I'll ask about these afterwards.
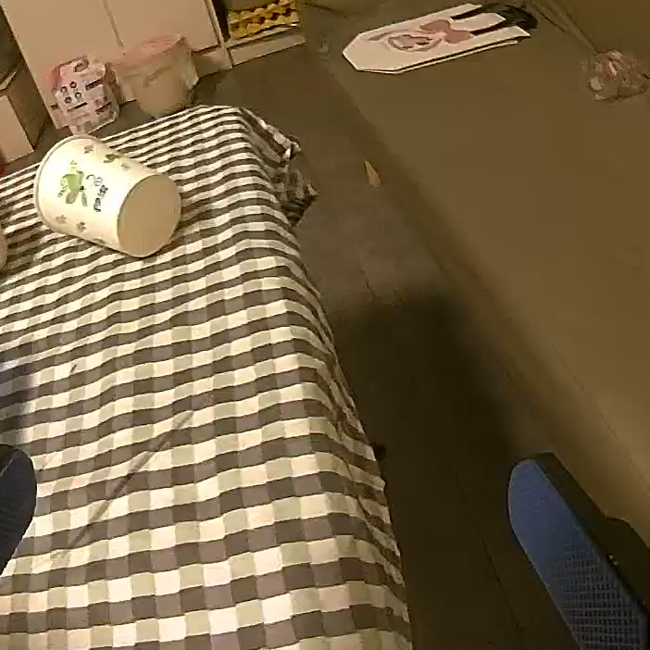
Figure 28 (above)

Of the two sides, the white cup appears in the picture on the left.
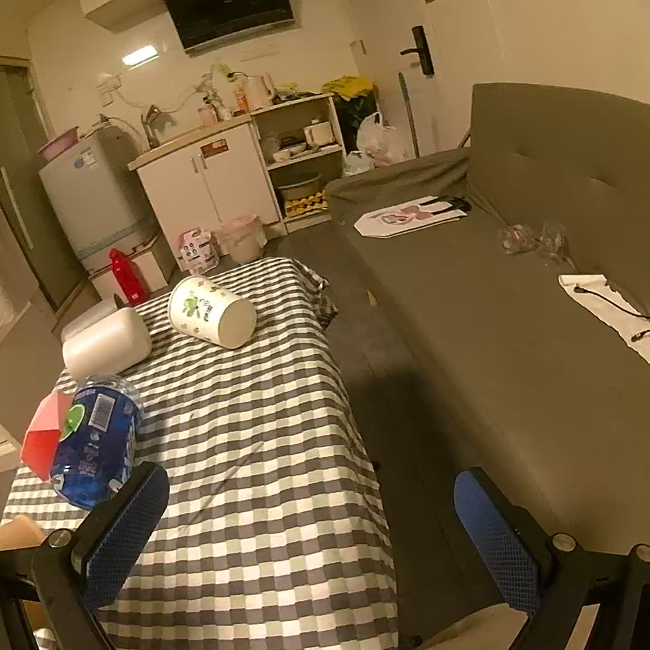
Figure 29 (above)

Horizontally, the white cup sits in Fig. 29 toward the left.
